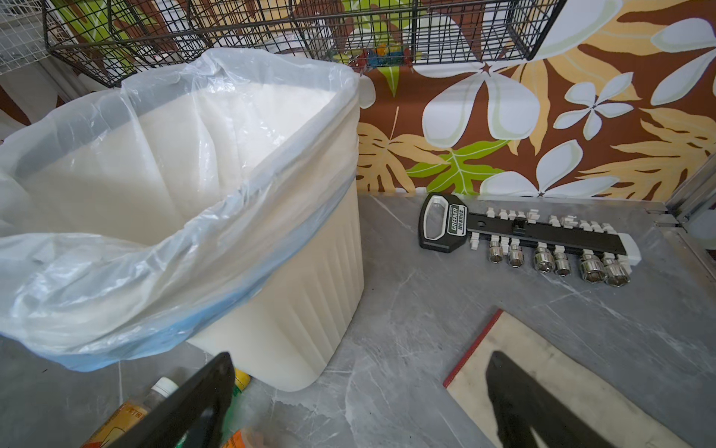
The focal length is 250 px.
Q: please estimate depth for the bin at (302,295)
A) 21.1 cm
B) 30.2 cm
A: A)
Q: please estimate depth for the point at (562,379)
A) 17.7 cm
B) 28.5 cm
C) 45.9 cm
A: B)
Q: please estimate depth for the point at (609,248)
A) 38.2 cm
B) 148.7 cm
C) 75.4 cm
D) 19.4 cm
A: A)
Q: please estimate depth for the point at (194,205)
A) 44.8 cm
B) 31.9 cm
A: B)
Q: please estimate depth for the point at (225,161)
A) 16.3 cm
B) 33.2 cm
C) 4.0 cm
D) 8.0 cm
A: B)
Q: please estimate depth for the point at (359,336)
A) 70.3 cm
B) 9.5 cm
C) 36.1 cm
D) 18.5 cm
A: C)
